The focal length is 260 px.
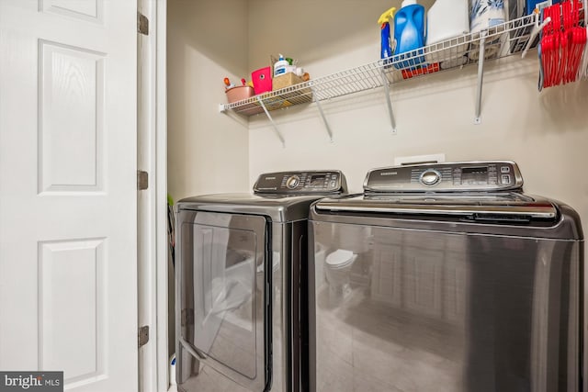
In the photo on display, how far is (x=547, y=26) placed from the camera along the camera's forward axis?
936 millimetres

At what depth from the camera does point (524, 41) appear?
114 cm

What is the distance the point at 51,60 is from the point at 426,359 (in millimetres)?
1864

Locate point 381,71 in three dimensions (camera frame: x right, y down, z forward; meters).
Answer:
(0.46, -0.65, 1.37)

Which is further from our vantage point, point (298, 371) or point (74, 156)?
point (74, 156)

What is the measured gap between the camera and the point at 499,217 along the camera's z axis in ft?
2.24

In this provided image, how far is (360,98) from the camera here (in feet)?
5.43

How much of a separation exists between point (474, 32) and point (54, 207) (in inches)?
75.8

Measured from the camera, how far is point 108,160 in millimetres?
1289

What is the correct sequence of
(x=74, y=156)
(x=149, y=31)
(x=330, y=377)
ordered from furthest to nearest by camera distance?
(x=149, y=31) > (x=74, y=156) > (x=330, y=377)

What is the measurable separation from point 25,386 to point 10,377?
7 centimetres

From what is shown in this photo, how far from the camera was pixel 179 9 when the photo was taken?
68.4 inches

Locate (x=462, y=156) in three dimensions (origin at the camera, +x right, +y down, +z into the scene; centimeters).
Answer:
(85, -20, 134)

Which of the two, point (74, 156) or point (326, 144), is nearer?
point (74, 156)

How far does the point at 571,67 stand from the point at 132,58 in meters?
1.88

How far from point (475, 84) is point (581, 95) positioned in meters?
0.39

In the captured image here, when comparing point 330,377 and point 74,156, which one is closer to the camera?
point 330,377

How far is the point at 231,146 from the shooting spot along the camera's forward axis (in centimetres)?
205

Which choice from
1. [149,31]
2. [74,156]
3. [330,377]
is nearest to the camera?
[330,377]

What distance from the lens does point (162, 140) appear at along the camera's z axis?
4.83ft

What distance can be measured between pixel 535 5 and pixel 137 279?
2119 mm

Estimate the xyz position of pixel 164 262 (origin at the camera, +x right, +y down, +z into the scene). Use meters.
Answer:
(-0.71, 0.37, 1.46)

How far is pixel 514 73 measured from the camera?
1.23 meters
